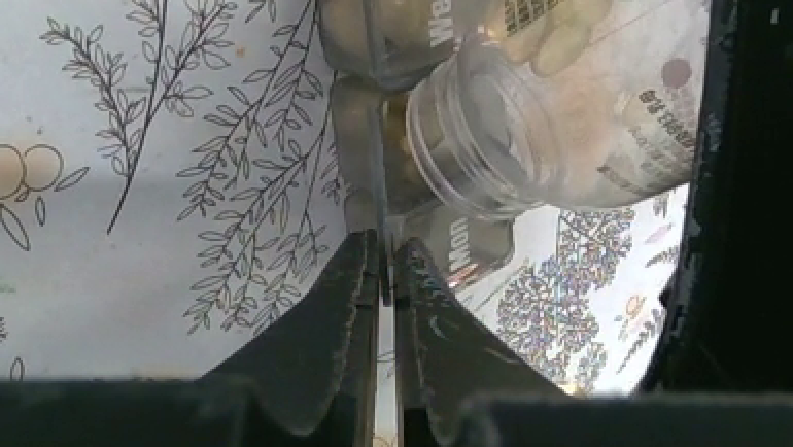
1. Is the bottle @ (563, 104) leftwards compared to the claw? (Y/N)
N.
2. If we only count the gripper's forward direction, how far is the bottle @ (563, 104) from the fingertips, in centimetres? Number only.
1.2
